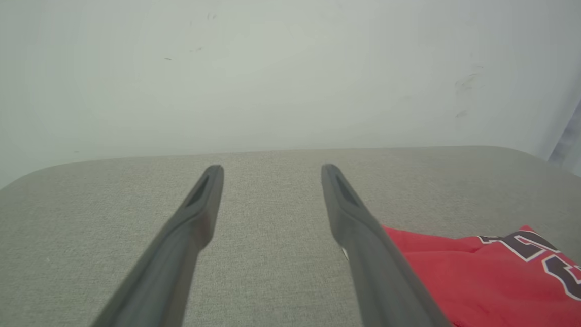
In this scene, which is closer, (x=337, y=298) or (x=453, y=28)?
(x=337, y=298)

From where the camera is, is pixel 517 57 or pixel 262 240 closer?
pixel 262 240

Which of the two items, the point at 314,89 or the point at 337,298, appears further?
the point at 314,89

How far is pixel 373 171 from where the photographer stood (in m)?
0.443

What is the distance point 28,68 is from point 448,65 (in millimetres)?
1064

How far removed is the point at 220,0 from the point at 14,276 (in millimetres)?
572

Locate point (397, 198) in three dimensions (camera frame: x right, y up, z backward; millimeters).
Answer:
(154, -51, -369)

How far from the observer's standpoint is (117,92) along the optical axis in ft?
1.881

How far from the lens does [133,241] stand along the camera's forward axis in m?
0.272

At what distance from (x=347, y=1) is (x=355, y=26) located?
0.060 m

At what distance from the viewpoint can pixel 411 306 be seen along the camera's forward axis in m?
0.055

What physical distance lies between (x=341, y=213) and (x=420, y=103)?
0.791m

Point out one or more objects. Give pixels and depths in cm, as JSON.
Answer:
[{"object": "shirt", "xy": [490, 284], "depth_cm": 21.9}]

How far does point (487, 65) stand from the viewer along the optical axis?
733 millimetres

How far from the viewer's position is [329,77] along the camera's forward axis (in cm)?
65.5

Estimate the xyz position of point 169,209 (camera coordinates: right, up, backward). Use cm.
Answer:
(-15.6, -6.0, -32.1)

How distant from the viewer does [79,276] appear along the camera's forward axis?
0.762 ft

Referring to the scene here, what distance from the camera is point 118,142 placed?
63.0cm
